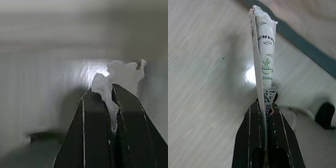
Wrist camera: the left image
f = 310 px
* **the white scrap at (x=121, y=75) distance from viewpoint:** 0.110 m
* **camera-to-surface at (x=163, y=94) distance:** 0.688 m
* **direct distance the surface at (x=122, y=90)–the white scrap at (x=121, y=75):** 0.014 m
